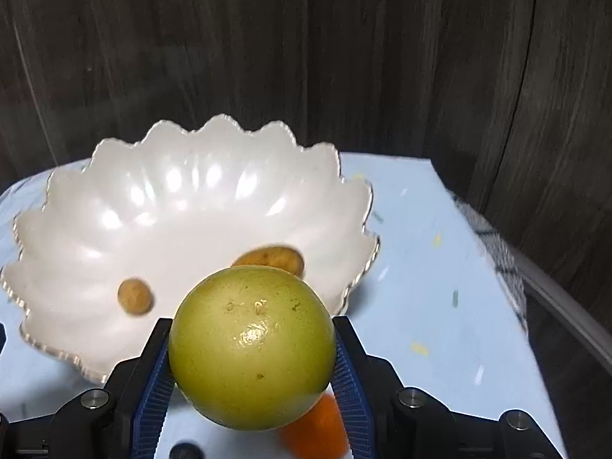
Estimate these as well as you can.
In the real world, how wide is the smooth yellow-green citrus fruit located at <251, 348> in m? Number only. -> 0.044
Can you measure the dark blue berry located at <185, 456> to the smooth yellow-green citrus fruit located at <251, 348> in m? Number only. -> 0.155
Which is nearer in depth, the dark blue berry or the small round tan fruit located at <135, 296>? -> dark blue berry
